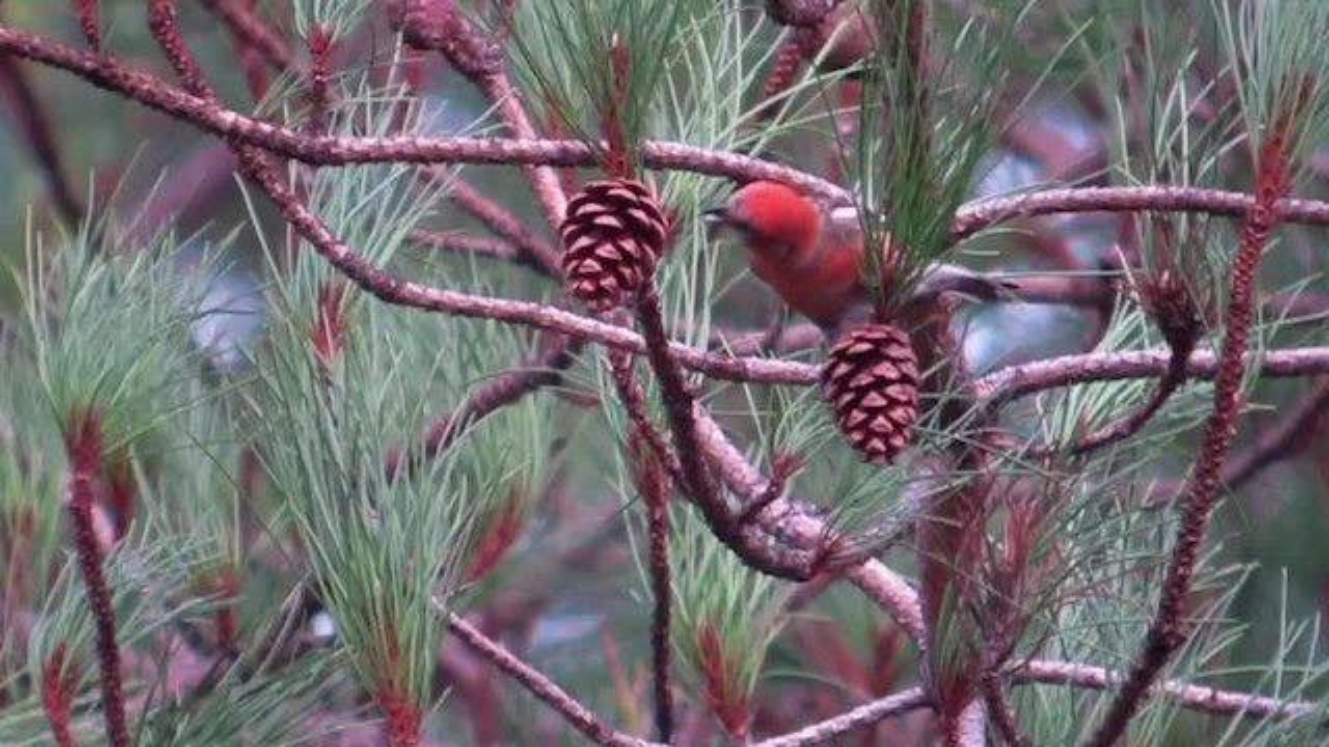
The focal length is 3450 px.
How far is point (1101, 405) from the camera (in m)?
1.824
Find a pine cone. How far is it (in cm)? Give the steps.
Position in the image: (873, 389)
Opposite edges: (866, 324), (879, 463)
Apparent size = √((879 − 866)² + (463 − 324)²) = 140 px
True size ≈ 6.1 cm
Depth = focal length × true size ÷ apparent size = 3450 × 6.1 ÷ 140 = 150.3 cm
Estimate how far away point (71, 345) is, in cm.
184.4
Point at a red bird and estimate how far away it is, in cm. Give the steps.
Position in the image: (823, 256)
Opposite edges: (704, 214), (993, 299)
Apparent size = √((993 − 704)² + (299 − 214)²) = 301 px
True size ≈ 15.0 cm
Depth = focal length × true size ÷ apparent size = 3450 × 15.0 ÷ 301 = 171.9 cm
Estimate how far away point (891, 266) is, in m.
1.494
